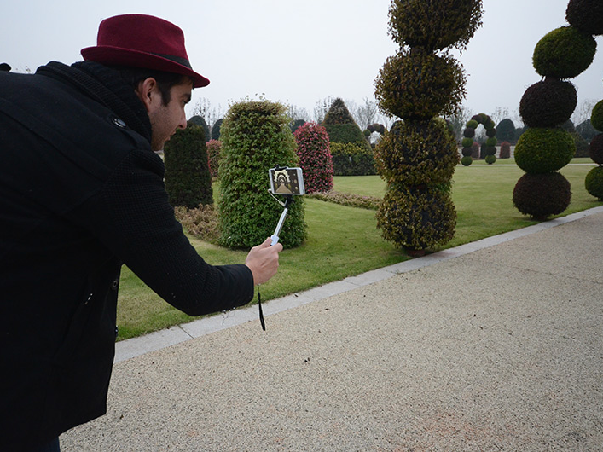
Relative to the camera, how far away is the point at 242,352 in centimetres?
359

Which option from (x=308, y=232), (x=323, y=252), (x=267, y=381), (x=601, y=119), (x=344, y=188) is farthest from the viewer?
(x=344, y=188)

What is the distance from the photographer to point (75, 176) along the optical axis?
3.41ft

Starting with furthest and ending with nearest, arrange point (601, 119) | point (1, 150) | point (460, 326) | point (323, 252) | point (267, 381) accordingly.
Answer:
1. point (601, 119)
2. point (323, 252)
3. point (460, 326)
4. point (267, 381)
5. point (1, 150)

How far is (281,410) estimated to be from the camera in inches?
110

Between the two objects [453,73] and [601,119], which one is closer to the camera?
[453,73]

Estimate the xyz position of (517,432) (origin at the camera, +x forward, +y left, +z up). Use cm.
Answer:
(259, -138, -132)

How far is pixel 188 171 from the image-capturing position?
1129 cm

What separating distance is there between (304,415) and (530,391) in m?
1.72

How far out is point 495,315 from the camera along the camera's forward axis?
446cm

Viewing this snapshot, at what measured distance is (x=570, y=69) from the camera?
32.1 feet

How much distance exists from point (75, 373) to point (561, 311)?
4996mm

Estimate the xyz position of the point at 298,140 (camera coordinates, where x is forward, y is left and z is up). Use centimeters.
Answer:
(1506, 13, 322)

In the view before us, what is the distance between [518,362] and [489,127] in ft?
134

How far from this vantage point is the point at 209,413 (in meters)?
2.75

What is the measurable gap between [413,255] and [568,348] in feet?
11.3

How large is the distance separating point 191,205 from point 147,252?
10.7m

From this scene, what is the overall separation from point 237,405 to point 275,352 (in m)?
0.81

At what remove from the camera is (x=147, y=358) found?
11.4 ft

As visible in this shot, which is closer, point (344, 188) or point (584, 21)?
point (584, 21)

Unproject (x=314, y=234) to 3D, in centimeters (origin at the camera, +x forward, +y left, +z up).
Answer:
(909, -29, -18)

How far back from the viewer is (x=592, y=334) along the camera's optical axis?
4037mm

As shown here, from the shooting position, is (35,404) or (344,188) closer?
(35,404)
